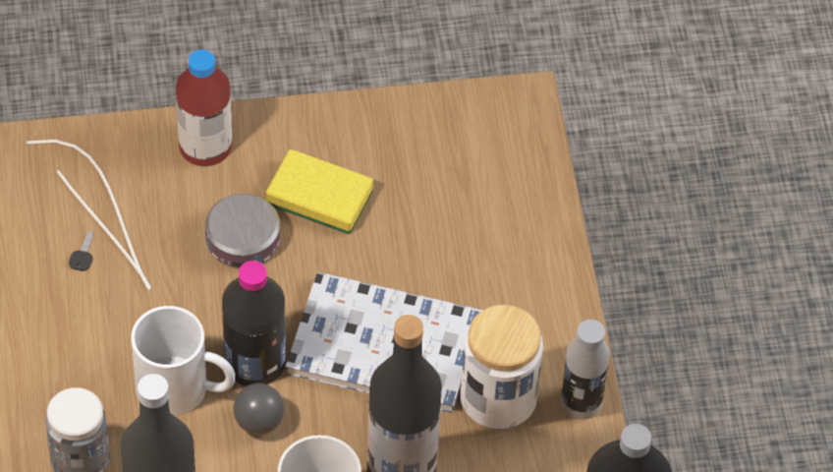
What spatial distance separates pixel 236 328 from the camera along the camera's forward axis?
3479mm

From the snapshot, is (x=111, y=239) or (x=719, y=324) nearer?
(x=111, y=239)

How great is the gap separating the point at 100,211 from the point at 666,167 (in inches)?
42.54

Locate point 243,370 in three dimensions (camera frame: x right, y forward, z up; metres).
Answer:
(-0.192, 3.543, -0.148)

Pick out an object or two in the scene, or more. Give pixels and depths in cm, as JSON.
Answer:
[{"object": "book", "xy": [363, 334], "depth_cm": 359.3}]

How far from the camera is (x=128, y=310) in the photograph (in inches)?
142.56

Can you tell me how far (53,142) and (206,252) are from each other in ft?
0.78

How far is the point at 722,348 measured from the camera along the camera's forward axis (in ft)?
14.22

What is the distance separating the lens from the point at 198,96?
3637mm

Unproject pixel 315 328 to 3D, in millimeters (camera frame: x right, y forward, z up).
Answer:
(-113, 3596, -104)

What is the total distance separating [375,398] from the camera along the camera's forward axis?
3342 mm

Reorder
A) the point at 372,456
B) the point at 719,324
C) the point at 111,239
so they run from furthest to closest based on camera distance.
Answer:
the point at 719,324, the point at 111,239, the point at 372,456

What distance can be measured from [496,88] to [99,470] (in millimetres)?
699

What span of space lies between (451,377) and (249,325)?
249 mm

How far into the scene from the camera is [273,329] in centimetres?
348.6

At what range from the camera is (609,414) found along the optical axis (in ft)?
11.69

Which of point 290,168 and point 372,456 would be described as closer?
point 372,456

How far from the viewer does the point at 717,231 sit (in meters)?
4.44
